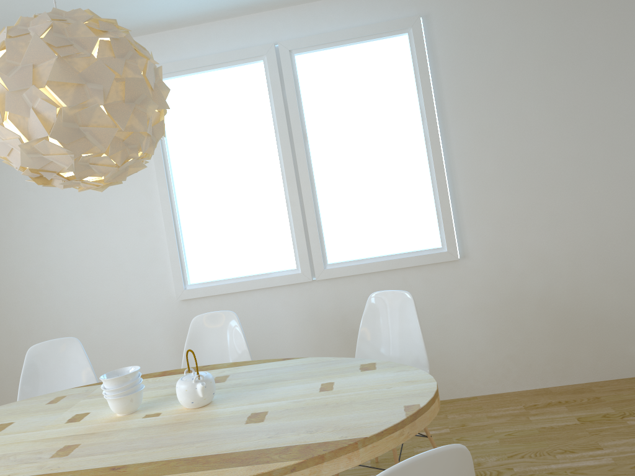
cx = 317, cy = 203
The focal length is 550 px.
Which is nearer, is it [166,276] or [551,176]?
[551,176]

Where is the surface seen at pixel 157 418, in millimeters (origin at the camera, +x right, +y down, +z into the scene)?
(-586, 787, 2005)

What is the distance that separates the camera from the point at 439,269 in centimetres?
356

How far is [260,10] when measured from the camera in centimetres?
360

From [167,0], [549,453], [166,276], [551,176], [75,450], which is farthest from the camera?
[166,276]

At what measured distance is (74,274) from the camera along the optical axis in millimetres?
3798

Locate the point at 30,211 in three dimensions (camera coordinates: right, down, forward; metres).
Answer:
(-2.00, 0.05, 3.82)

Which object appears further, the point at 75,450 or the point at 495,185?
the point at 495,185

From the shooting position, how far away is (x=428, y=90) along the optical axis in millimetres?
3488

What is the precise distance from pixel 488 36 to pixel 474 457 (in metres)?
2.48

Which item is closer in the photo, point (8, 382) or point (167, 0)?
point (167, 0)

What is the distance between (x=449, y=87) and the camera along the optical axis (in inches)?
139

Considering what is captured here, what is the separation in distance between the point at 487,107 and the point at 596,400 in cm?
187

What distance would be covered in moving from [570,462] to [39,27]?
2876mm

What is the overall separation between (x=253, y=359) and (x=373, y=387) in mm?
1873

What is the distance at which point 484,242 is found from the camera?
11.6ft

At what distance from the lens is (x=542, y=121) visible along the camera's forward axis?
347cm

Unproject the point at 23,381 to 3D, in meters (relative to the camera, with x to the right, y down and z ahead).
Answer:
(-1.53, 0.93, 2.86)

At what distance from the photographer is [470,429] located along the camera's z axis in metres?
3.10

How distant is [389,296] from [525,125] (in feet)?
4.95

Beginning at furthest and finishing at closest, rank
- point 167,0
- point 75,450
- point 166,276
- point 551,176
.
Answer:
point 166,276 → point 551,176 → point 167,0 → point 75,450

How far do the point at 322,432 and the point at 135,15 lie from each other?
8.93 feet

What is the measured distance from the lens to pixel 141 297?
3755 mm
